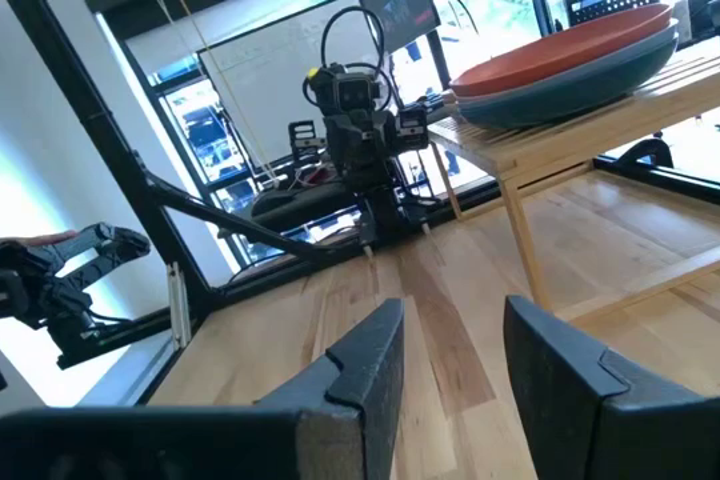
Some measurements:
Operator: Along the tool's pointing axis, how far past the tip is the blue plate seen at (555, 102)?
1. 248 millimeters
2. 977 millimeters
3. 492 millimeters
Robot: 1
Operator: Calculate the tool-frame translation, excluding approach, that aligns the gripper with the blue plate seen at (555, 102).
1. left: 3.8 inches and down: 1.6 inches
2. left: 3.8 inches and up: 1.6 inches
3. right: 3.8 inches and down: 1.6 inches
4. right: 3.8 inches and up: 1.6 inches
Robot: 4
